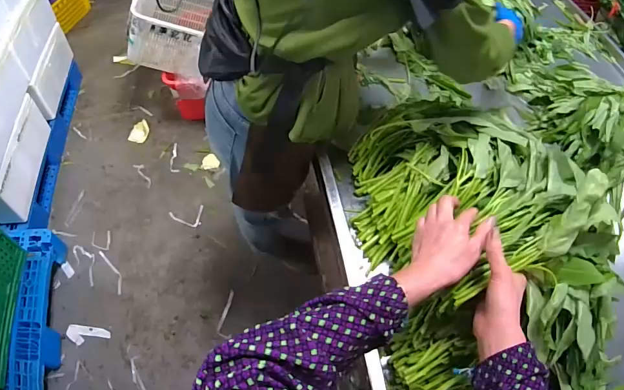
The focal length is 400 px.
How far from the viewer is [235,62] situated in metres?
0.62

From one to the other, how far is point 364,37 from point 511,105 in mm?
572

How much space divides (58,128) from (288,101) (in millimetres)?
1767

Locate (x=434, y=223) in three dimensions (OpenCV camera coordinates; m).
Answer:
(0.157, 0.041, 0.495)

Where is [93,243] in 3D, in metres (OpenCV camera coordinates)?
(-0.933, 0.248, 1.543)

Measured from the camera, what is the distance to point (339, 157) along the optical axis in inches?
31.71

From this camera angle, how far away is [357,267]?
2.191 feet

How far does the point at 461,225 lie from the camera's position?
0.47 m

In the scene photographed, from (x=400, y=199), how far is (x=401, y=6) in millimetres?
307

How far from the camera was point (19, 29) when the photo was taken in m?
1.36

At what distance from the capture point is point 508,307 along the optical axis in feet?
1.29

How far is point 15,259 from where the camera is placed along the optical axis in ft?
4.11

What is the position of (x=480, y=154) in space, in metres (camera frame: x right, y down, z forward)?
(0.264, -0.052, 0.578)

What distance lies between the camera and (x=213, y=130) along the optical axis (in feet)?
2.50

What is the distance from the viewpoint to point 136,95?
6.755 feet

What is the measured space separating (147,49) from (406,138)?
134.3cm

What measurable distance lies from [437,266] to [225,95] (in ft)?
1.54
